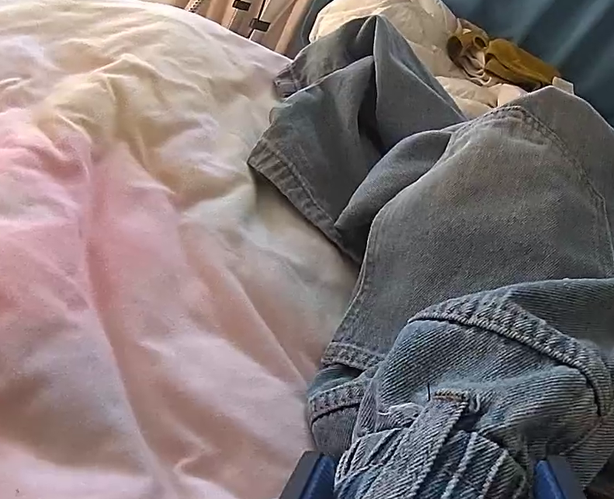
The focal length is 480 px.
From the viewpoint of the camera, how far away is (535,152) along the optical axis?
0.193m

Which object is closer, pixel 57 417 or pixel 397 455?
pixel 397 455

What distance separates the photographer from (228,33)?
46.6 centimetres

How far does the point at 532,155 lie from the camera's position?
193 millimetres

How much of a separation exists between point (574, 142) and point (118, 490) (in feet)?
0.791

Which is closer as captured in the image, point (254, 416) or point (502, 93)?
point (254, 416)

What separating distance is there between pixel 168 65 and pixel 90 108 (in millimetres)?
91

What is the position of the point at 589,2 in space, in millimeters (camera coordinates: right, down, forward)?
(784, -816, 1141)

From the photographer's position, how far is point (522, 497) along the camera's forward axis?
4.25 inches

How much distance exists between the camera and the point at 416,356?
153 millimetres

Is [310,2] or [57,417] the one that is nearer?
[57,417]

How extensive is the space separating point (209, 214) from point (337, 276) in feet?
0.291

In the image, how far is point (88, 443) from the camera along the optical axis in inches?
6.21

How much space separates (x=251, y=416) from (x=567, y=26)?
149.7cm

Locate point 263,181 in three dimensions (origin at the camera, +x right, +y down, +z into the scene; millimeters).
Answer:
(-32, -48, 334)

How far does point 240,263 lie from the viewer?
10.53 inches

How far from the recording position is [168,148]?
1.013ft
